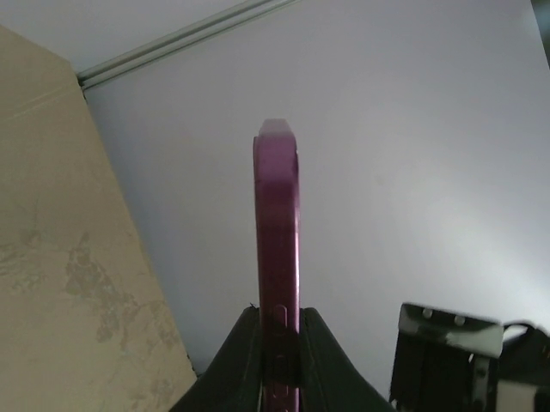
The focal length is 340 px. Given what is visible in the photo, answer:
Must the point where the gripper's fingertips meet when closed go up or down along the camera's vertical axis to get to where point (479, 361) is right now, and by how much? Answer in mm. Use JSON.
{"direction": "down", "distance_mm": 71}

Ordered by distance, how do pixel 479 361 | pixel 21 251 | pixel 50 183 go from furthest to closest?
pixel 50 183 → pixel 21 251 → pixel 479 361

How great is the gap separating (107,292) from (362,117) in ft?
1.95

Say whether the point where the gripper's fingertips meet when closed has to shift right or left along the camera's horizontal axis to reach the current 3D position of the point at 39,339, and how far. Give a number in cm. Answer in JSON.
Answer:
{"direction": "left", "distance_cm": 27.6}

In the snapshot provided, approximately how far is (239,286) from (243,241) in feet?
0.34

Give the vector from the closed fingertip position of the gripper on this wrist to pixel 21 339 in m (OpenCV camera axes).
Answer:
(-0.280, 0.112, 0.269)

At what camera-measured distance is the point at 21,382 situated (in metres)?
0.35

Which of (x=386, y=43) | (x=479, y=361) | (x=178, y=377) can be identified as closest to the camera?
(x=479, y=361)

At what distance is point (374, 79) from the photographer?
717 mm

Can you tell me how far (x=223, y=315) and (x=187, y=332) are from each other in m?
0.09

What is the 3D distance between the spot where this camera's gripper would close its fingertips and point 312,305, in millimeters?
699

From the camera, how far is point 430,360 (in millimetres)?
236

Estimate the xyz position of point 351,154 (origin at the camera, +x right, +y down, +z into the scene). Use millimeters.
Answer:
(165, -114, 732)

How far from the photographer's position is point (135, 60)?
72.0cm

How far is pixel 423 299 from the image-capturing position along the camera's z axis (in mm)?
750

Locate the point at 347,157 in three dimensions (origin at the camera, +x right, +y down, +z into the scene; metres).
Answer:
(0.156, -0.108, 0.732)

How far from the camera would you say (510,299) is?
738 mm

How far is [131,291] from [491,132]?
31.26 inches

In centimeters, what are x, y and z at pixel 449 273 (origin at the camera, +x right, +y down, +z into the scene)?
(38.6, 14.7, 74.1)

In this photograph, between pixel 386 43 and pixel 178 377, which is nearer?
pixel 178 377

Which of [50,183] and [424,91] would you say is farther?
[424,91]

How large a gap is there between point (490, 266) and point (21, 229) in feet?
2.82

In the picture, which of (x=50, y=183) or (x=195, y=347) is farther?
(x=195, y=347)

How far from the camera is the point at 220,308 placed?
2.529 feet

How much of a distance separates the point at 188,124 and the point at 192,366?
1.827ft

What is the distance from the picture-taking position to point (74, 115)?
62.0cm

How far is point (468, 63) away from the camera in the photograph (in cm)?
70.7
